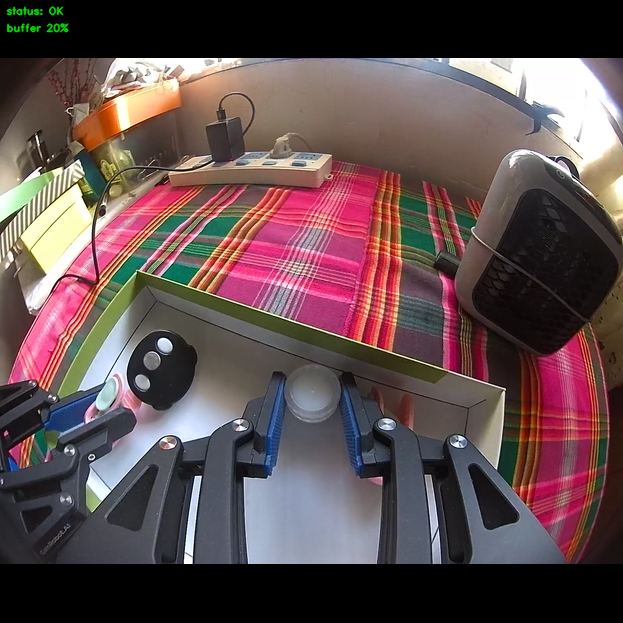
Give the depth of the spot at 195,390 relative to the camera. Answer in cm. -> About 12.6 centimetres.
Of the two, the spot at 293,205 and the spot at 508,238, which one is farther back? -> That would be the spot at 293,205.
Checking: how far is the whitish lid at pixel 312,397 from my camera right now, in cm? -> It's about 10.6 centimetres away.
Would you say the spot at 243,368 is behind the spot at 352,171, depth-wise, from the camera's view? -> no
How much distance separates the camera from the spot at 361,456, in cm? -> It's 6.9 centimetres away.
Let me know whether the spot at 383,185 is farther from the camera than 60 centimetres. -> no
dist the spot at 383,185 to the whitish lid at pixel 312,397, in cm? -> Roughly 28.8 centimetres.
